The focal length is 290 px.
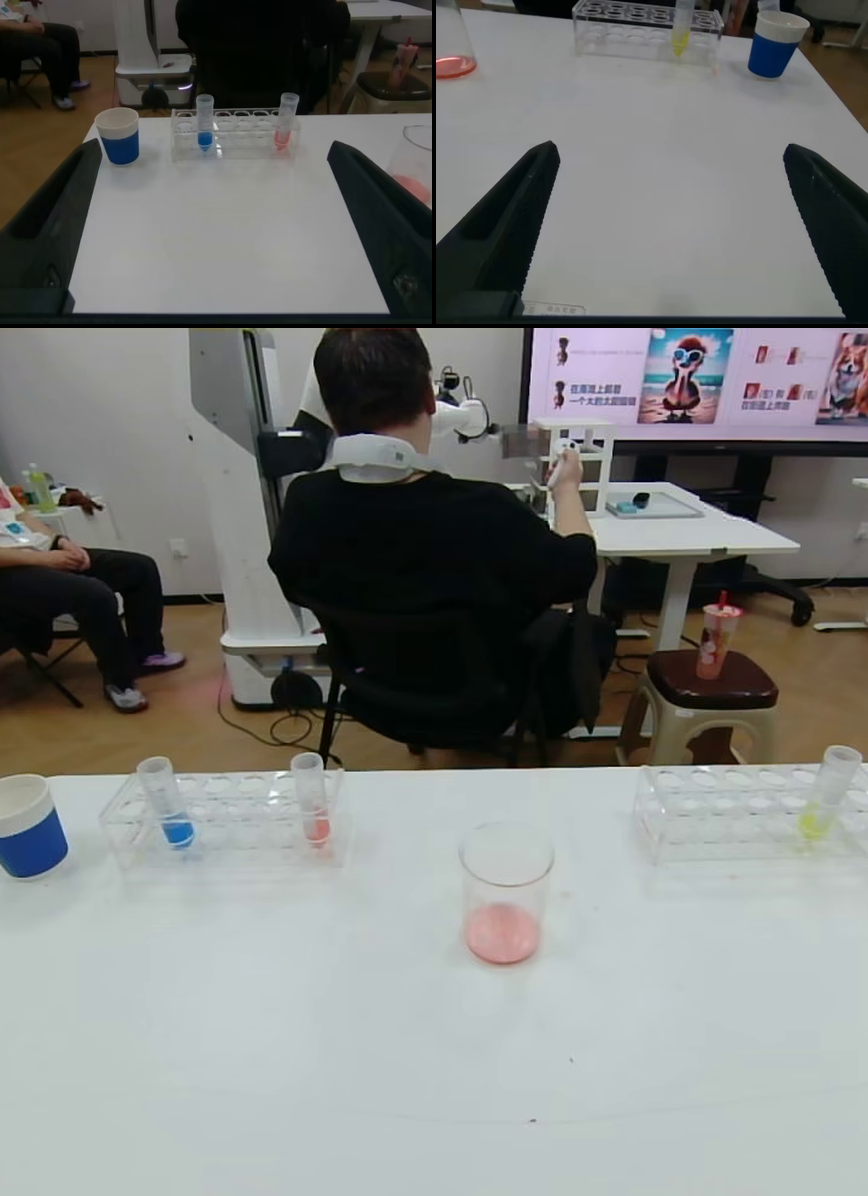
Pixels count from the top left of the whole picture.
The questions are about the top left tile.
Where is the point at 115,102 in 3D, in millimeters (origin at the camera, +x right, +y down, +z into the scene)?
(-808, -481, 2274)

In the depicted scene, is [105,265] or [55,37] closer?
[105,265]

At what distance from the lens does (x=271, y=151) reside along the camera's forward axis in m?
0.570

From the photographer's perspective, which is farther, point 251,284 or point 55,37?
point 55,37

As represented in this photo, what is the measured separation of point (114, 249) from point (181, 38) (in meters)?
1.028

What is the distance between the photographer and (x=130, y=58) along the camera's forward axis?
2.023m

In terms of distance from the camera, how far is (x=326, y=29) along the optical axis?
1050 millimetres

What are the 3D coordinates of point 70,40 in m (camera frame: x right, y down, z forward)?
(-1.126, -0.946, 2.148)

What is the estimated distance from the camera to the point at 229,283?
366mm

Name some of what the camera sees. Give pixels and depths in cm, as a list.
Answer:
- blue tube (204, 121): 51.0 cm

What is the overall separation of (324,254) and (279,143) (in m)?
0.220

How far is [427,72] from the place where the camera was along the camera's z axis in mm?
2872

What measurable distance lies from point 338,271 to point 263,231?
0.108m

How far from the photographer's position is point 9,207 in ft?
4.482

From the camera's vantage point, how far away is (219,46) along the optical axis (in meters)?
1.090

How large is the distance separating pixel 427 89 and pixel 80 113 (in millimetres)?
2127

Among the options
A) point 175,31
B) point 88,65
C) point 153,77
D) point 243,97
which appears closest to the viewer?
point 243,97

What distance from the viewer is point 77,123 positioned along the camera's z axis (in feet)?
6.570
